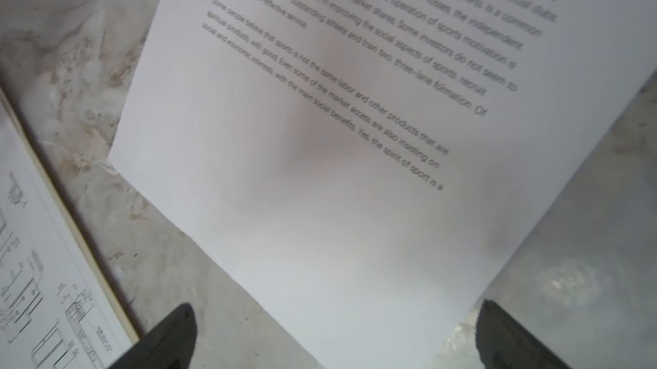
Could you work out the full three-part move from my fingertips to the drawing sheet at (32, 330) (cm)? left: 23.2cm, down: 12.5cm, forward: 8.0cm
